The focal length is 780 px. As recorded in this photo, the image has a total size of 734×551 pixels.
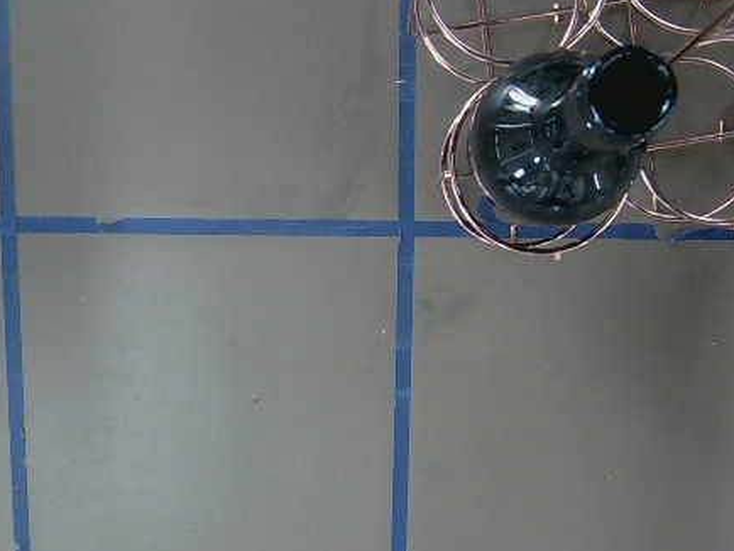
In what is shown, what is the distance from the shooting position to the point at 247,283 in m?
0.49

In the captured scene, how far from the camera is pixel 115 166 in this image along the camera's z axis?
1.589ft

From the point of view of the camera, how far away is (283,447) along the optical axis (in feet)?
1.63

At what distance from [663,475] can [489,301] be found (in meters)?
0.16

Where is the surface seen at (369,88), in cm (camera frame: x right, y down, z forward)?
(0.2, -11.2, 47.4)

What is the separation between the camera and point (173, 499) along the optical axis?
0.50 meters

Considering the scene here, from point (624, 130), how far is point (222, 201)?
30.9 cm

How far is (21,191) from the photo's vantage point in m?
0.49

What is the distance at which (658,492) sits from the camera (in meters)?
0.49

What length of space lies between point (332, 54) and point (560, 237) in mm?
176

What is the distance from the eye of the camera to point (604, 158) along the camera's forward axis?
29.1 cm

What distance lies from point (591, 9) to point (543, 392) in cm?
23.5

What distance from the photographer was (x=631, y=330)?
0.48 metres

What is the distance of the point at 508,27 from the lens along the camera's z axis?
1.533 feet

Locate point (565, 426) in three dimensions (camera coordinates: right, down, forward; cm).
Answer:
(12.6, 9.6, 48.9)

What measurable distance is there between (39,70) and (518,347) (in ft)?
1.10

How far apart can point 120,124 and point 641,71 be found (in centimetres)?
34.8

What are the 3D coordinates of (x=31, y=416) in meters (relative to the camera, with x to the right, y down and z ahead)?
(-0.213, 0.090, 0.502)
